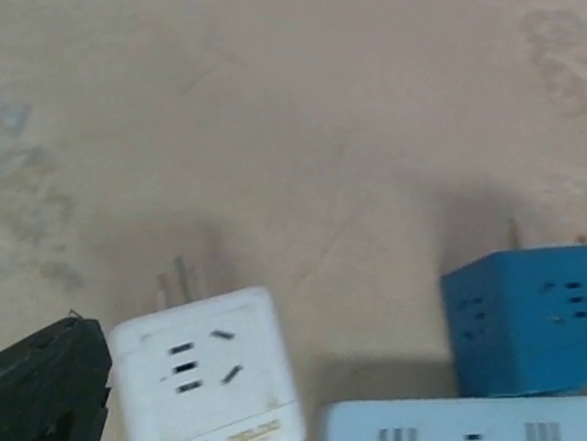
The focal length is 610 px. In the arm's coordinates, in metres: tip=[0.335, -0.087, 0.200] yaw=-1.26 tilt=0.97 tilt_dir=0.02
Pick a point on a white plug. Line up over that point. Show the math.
White plug: at (200, 366)
Where the gripper would land: (238, 396)
Offset right in the picture: about -0.013 m
Offset up in the picture: about 0.008 m
Picture right, in the arm's axes = (cos(yaw), sin(yaw)) = (cos(-1.26), sin(-1.26)) = (0.306, -0.952)
Picture up, in the arm's axes = (-sin(yaw), cos(yaw)) = (0.952, 0.306)
Move = offset right * picture right + offset up * picture up = -0.013 * (0.306, -0.952) + 0.008 * (0.952, 0.306) = (0.004, 0.015) m
Goal = tip + move = (0.335, -0.087) + (0.004, 0.015) = (0.339, -0.072) m
Distance to move = sqrt(0.004^2 + 0.015^2) = 0.016 m
Lined up before moving (within 0.02 m)? 0.016 < 0.02, so yes
